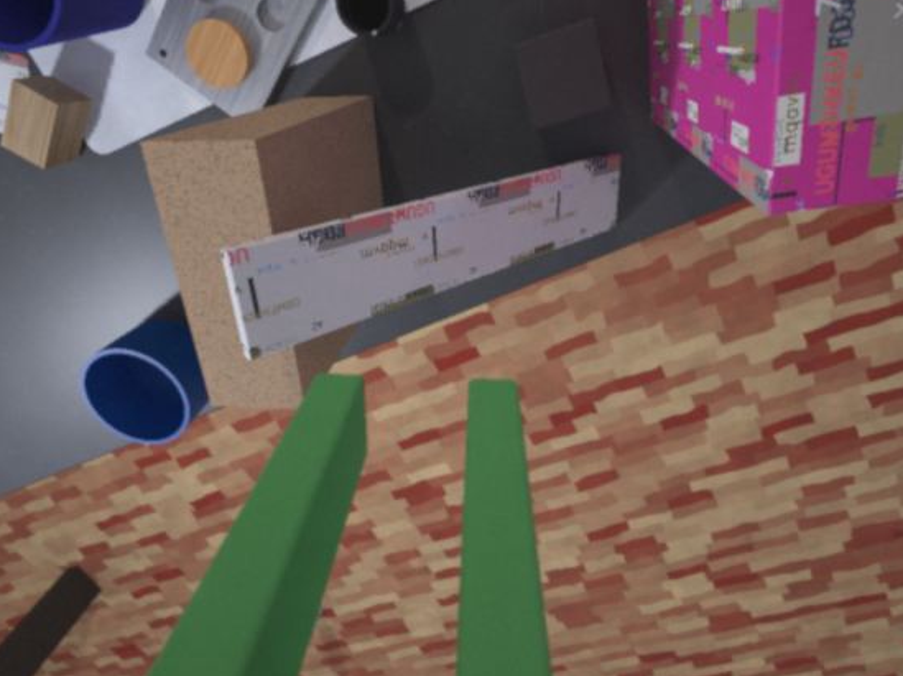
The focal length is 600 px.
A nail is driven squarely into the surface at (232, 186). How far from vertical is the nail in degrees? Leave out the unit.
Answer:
0
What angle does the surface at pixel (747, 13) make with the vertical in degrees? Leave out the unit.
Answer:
0
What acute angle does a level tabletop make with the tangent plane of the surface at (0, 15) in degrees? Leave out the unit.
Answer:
83
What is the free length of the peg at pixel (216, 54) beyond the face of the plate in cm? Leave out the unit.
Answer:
0.8
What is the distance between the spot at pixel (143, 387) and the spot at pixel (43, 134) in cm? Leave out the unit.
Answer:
21.0
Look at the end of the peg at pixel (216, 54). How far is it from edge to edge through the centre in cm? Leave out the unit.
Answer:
3.8
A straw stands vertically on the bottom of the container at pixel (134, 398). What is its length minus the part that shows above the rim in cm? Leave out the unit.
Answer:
4.9
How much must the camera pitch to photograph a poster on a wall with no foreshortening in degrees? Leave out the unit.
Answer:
62
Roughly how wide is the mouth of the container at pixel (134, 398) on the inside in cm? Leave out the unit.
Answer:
7.8
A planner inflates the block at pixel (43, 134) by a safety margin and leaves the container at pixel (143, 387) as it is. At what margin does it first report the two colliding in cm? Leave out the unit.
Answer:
12.4
